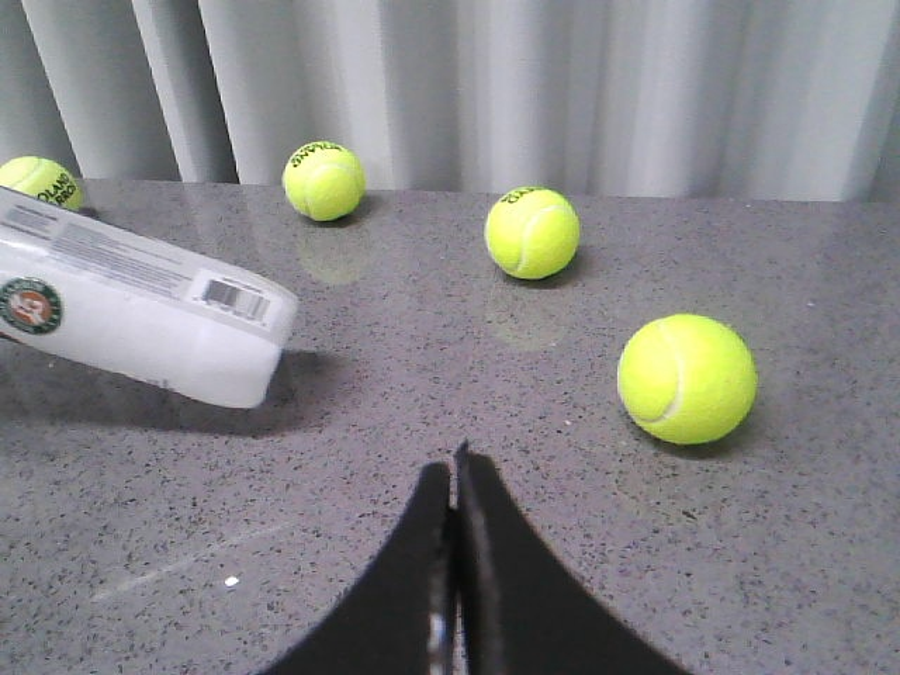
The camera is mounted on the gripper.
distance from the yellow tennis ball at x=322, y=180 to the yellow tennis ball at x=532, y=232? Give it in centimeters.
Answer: 19.4cm
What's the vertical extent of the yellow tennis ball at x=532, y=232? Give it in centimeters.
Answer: 6.2cm
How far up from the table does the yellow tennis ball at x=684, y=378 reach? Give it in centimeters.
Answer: 6.2cm
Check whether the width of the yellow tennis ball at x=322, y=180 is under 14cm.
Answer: yes
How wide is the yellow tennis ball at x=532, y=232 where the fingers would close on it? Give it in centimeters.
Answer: 6.7cm
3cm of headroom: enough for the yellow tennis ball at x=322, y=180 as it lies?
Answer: no
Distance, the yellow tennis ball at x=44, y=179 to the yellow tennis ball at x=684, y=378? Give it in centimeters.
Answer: 53.5cm
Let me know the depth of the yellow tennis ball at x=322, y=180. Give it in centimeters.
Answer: 57.0cm
